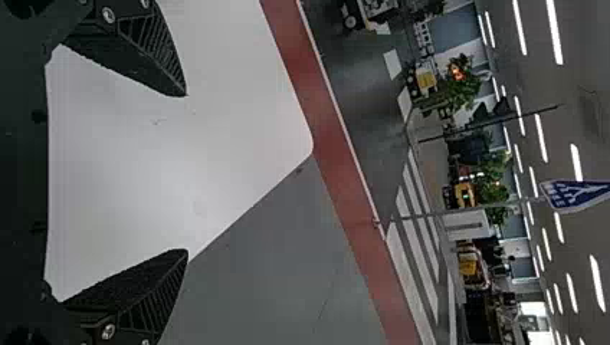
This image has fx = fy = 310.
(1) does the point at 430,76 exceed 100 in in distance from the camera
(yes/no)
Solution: Yes
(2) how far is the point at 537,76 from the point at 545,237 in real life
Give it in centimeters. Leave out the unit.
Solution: 631.5
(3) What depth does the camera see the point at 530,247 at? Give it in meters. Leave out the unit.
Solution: 12.862
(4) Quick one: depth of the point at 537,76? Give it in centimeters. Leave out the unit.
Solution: 681.3
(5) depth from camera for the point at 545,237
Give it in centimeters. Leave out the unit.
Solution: 1037.9
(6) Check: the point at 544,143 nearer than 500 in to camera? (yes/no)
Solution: Yes
